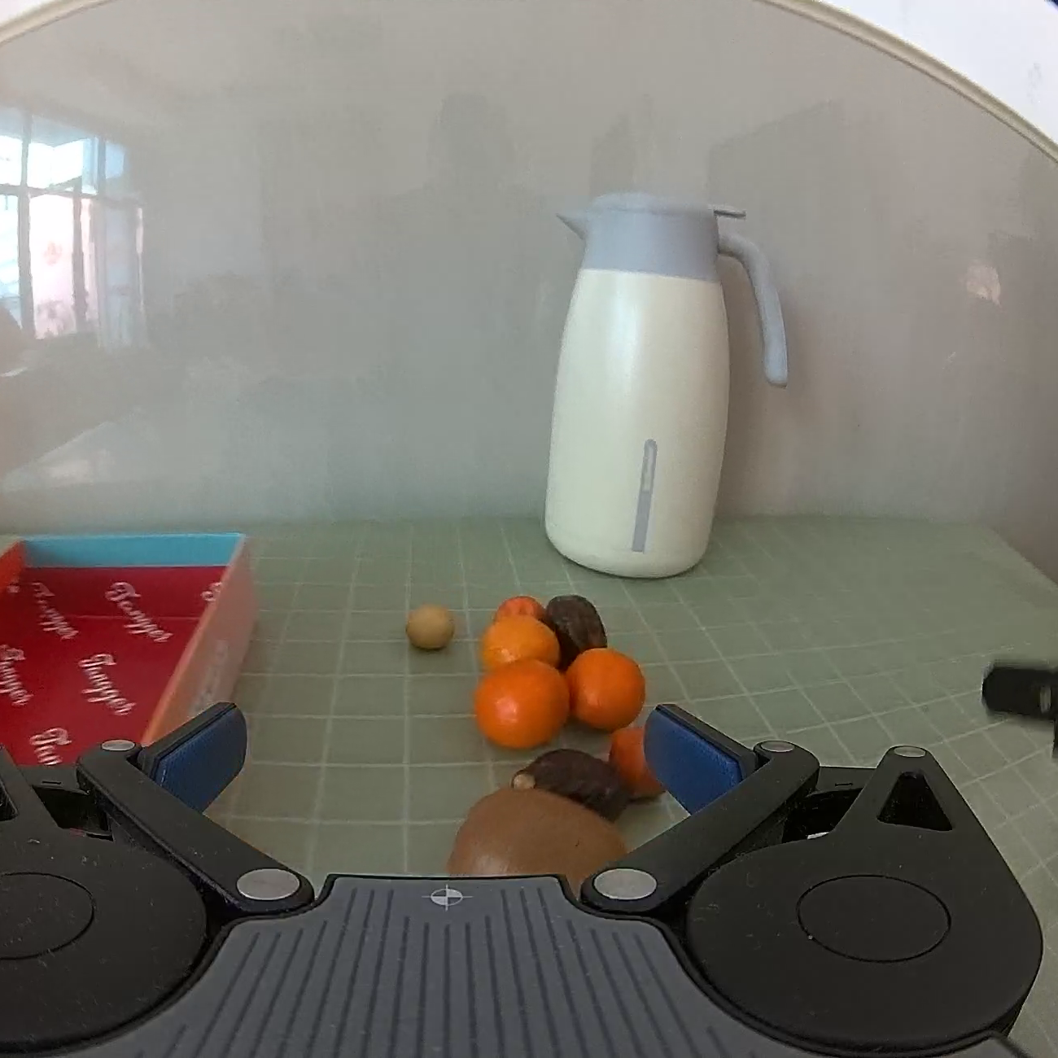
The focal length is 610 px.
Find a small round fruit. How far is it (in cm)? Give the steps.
Pixel: (430, 627)
Endpoints: (405, 627), (456, 627)
Apparent size = 456 - 405 = 51 px
Physical size ≈ 2.8 cm
Distance = focal length · physical size / apparent size = 610 · 2.8 / 51 = 33.5 cm
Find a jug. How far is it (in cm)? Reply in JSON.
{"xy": [640, 424], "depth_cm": 36.9}
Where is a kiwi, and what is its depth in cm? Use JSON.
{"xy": [534, 835], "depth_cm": 17.3}
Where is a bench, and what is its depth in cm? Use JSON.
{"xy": [815, 619], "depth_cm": 36.2}
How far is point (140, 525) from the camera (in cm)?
52.6
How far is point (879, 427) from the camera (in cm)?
49.9
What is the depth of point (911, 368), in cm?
47.2
